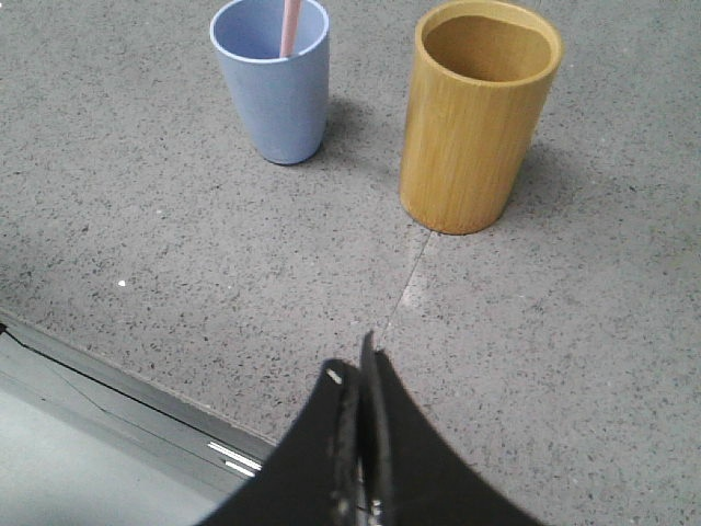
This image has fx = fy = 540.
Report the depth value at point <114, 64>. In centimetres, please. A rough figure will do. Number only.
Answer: 51
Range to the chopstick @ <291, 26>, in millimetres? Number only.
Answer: 317
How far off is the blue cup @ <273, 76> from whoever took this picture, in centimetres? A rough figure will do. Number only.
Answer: 34
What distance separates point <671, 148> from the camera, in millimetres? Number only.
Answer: 433
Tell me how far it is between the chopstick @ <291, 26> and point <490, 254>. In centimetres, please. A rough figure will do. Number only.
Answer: 20
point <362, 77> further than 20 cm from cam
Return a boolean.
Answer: True
